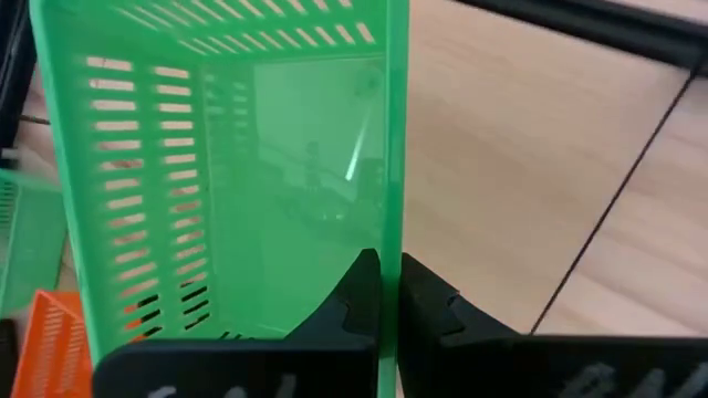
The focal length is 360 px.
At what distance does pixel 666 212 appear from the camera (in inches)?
7.64

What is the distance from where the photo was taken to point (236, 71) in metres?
0.16

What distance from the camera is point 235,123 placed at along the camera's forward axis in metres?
0.16

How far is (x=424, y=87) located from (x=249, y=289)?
159mm

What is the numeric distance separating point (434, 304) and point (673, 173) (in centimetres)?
20.3

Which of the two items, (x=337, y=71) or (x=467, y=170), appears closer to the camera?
(x=337, y=71)

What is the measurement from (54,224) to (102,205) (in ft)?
1.14

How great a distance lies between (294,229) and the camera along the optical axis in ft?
0.55

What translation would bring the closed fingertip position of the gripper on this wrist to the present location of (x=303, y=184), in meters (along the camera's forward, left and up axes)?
(0.053, 0.032, 0.027)

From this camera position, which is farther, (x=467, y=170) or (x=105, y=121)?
(x=467, y=170)

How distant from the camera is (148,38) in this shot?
0.14m

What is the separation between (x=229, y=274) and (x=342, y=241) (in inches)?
2.39

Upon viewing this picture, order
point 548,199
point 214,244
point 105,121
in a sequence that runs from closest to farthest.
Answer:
point 105,121 → point 214,244 → point 548,199

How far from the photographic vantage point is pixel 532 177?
203 mm

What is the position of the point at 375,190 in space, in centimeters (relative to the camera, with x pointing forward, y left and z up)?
(15.9, -1.1, 0.5)

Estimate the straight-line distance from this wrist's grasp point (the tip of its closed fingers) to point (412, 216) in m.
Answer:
0.12

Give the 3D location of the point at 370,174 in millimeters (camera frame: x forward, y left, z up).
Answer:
(158, -8, 12)

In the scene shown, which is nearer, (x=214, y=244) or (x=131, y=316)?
(x=131, y=316)

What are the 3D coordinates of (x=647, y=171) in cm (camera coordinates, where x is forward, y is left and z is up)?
(19.6, -16.4, 1.7)

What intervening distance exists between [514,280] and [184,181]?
18.4 centimetres

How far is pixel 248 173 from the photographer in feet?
0.55

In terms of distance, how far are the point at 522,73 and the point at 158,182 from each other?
0.657 feet

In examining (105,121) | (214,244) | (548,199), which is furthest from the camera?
(548,199)

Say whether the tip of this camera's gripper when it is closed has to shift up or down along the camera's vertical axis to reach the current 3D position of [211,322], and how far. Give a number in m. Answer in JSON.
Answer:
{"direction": "down", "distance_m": 0.042}

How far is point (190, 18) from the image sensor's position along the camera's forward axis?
13.3cm

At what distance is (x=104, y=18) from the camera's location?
0.409 feet

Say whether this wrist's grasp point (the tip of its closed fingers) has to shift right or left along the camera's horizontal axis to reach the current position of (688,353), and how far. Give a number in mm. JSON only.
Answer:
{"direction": "right", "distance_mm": 23}
